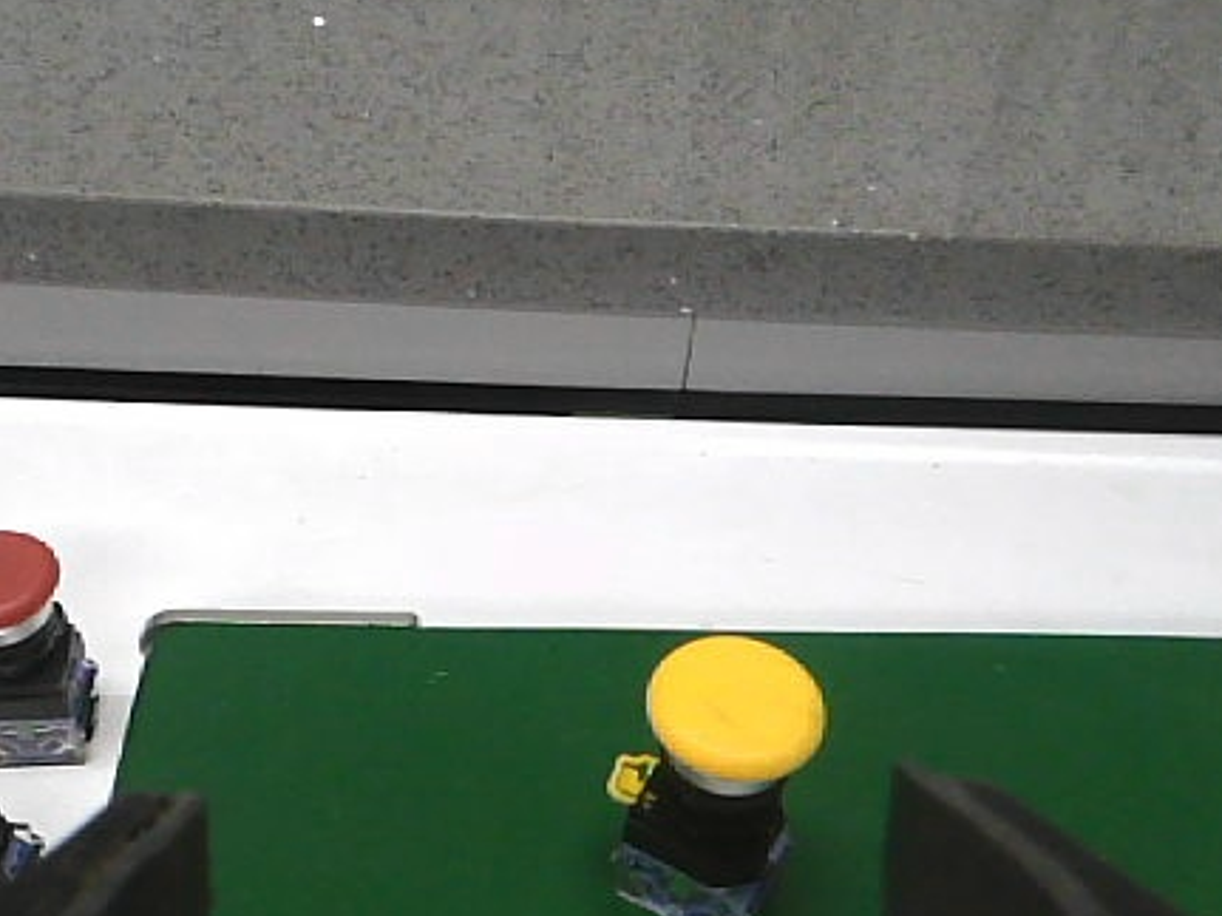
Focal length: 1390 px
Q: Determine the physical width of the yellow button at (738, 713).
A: About 38 mm across.
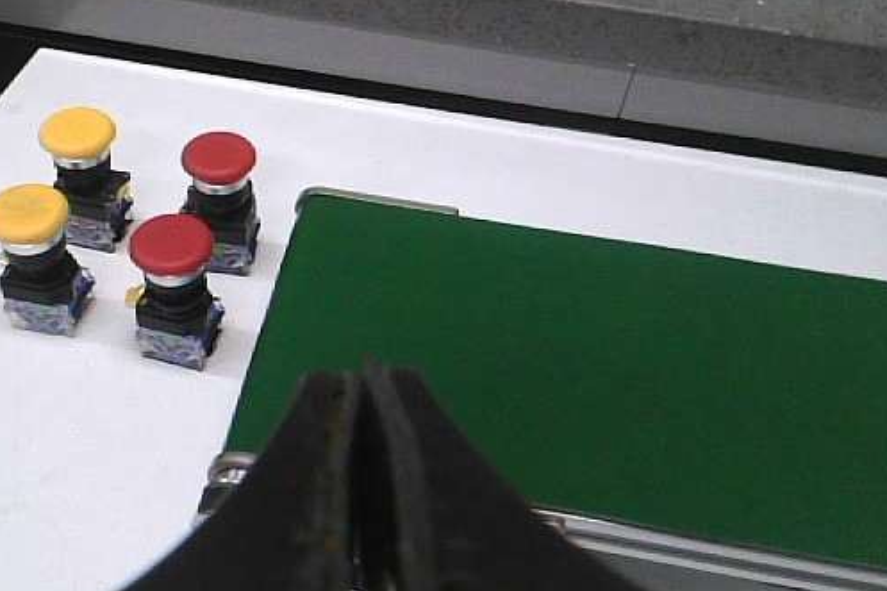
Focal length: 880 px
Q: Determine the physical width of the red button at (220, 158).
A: About 37 mm across.
